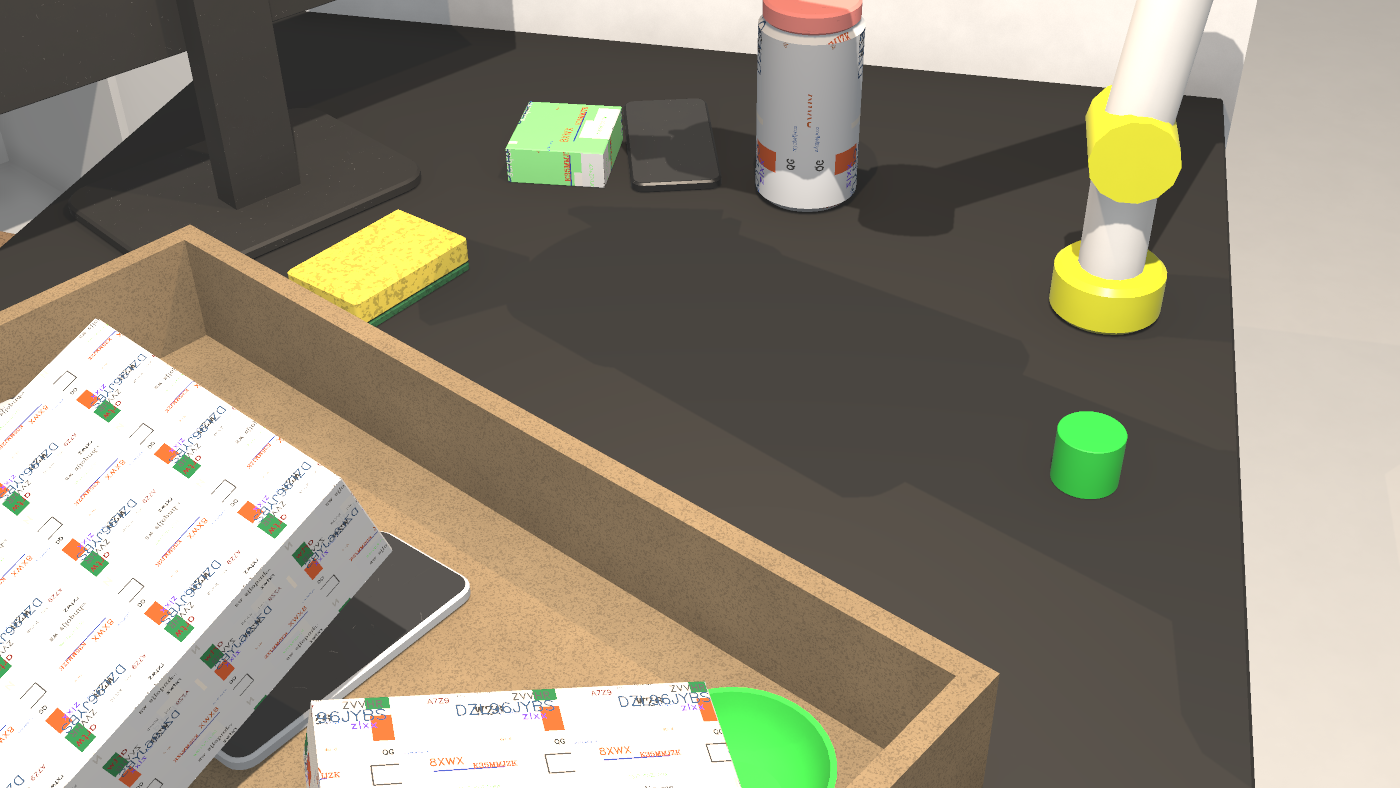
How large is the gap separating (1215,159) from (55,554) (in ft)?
2.96

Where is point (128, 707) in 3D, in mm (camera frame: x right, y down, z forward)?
(-231, 127, 642)

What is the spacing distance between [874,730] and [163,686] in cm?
32.0

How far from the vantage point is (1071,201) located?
1174 millimetres

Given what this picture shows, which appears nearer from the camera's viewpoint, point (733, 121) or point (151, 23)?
point (151, 23)

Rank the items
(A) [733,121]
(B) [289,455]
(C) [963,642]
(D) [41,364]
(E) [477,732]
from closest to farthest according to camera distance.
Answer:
1. (E) [477,732]
2. (B) [289,455]
3. (C) [963,642]
4. (D) [41,364]
5. (A) [733,121]

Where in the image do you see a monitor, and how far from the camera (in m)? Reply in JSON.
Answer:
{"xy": [237, 113], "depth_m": 1.119}

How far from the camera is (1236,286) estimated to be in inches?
89.21

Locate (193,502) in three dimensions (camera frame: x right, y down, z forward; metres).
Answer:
(-0.221, 0.047, 0.691)

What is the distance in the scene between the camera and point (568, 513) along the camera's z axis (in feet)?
2.75

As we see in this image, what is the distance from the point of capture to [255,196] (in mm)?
1159

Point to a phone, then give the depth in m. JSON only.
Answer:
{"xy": [671, 145], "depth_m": 1.232}

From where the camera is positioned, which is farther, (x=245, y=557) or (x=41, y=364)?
(x=41, y=364)

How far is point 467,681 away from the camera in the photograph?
0.79m

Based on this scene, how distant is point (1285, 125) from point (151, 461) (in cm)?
236.5

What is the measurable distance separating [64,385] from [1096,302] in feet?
2.03

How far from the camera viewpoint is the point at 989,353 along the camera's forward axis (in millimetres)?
1017

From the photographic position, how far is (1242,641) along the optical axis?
2.654 feet

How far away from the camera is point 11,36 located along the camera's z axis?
1006 mm
